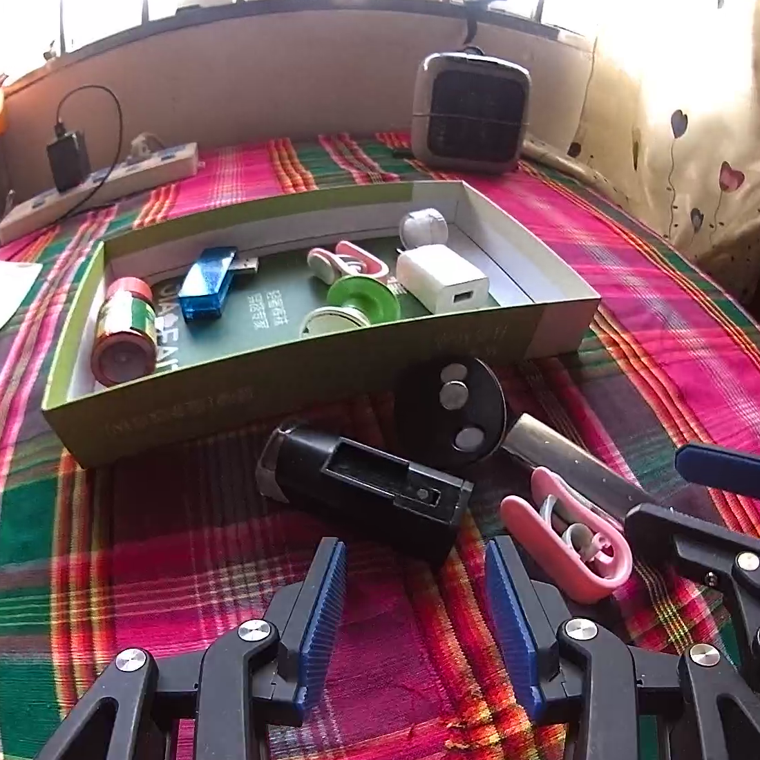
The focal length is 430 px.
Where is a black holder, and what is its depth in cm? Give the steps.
Pixel: (365, 488)
Edge pixels: (262, 454), (459, 525)
Apparent span = √((459 − 262)² + (525 − 454)²) = 209 px
Physical span ≈ 6.5 cm
Depth = focal length × physical span / apparent span = 430 × 6.5 / 209 = 13.4 cm
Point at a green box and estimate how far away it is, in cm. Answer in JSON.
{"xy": [303, 377], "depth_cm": 15.0}
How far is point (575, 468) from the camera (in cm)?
15.0
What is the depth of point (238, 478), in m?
0.145
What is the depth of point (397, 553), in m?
0.133
